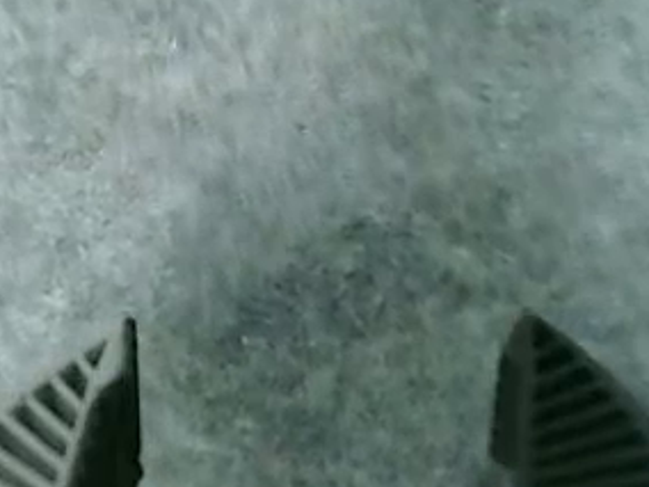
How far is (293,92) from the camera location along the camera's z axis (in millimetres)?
163

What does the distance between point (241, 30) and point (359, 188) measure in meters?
0.03

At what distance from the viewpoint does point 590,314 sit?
0.516 ft

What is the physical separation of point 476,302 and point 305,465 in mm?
35

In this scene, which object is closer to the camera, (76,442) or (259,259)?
(76,442)

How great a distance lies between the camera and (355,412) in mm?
156

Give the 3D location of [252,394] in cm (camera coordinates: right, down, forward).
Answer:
(-1.1, 2.3, 15.6)

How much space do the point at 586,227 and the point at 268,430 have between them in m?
0.06

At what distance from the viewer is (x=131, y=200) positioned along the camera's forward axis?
0.16 m

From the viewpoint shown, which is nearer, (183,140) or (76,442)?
(76,442)

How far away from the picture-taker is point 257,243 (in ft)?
0.53

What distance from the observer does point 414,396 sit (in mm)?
156

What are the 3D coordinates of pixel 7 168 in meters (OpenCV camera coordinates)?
(-0.052, -0.012, 0.164)

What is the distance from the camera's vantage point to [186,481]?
0.16 m

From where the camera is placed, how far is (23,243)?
6.38 inches

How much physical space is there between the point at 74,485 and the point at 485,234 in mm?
81

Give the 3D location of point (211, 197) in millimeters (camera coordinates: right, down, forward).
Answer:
(-18, -7, 161)

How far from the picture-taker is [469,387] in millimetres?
157

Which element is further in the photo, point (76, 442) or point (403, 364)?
point (403, 364)

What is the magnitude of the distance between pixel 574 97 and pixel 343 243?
4.2 centimetres
